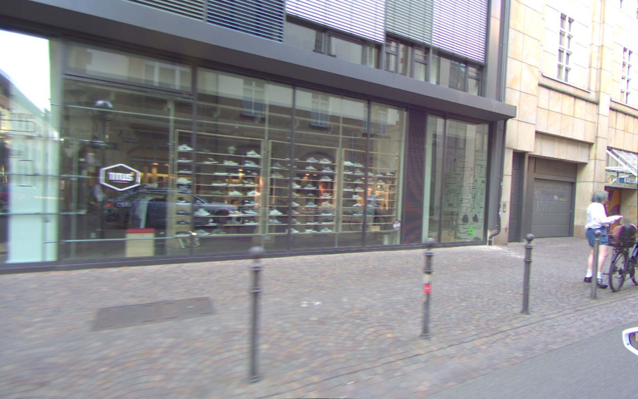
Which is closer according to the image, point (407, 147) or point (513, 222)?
point (407, 147)

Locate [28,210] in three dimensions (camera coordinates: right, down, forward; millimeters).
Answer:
(-4891, 138, 5468)

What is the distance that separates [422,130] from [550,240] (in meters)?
7.03

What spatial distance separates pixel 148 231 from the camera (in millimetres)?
6146

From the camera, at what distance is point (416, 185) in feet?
29.9

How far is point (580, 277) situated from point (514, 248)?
10.8 feet

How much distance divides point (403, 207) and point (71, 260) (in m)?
7.29

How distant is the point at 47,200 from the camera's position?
5.62m

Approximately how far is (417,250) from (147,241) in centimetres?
633

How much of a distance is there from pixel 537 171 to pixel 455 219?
4514 mm

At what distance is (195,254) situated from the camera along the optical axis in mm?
6361

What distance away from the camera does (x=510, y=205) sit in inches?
460

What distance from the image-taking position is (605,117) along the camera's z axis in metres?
14.2

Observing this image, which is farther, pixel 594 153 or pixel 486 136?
pixel 594 153

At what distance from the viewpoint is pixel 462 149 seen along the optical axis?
11355mm

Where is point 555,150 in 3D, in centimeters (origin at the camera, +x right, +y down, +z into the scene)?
(915, -195, 1278)

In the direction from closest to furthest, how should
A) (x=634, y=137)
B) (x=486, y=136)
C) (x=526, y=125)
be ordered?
(x=486, y=136) → (x=526, y=125) → (x=634, y=137)

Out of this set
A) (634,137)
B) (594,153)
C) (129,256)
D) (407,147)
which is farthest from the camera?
(634,137)

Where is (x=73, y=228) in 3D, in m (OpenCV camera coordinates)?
(-4.94, 0.50, 6.53)

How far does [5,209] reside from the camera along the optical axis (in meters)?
5.38

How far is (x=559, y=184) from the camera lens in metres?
14.0

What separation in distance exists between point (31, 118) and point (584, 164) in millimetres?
18073

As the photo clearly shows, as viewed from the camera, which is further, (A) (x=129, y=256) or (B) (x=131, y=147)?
(B) (x=131, y=147)
